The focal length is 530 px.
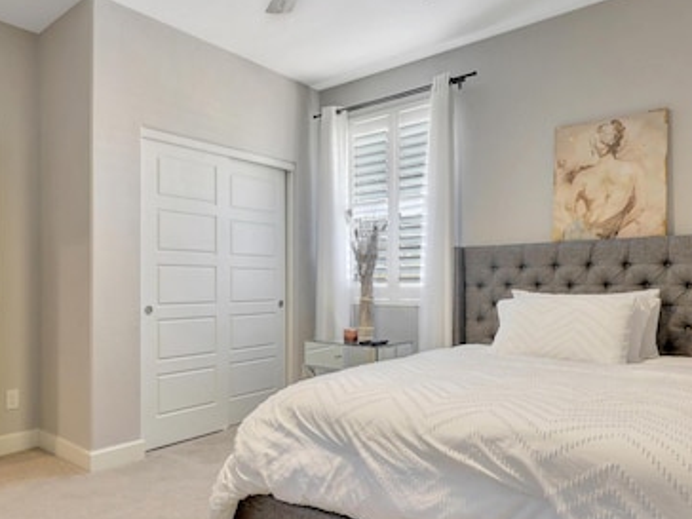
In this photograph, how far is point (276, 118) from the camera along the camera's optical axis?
4111mm

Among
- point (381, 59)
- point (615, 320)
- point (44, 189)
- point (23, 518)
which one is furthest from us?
point (381, 59)

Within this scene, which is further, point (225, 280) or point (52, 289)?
point (225, 280)

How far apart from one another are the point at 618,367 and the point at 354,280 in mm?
2088

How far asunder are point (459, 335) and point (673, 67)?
5.89 feet

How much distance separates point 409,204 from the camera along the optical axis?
392 centimetres

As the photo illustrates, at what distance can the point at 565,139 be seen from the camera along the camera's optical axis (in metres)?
3.35

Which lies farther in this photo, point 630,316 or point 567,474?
point 630,316

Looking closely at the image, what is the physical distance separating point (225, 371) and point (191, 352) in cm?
36

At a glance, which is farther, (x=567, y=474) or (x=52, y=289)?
(x=52, y=289)

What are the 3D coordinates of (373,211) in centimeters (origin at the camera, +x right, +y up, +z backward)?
(18, 35, -410)

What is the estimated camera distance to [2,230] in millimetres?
3025

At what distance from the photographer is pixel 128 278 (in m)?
3.02

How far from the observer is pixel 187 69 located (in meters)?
3.41

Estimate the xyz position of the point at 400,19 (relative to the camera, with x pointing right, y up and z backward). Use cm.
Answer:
(29, 142, -337)

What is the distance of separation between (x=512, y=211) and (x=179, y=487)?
2.55 metres

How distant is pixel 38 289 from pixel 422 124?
111 inches

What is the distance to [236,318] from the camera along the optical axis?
3.80m

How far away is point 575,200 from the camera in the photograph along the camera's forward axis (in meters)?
3.30

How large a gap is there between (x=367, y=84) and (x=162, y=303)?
89.4 inches

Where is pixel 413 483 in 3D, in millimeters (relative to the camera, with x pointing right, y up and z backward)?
(179, -625, -1491)

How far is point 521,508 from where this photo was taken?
1355 mm

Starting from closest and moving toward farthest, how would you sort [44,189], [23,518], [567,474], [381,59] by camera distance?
[567,474] < [23,518] < [44,189] < [381,59]
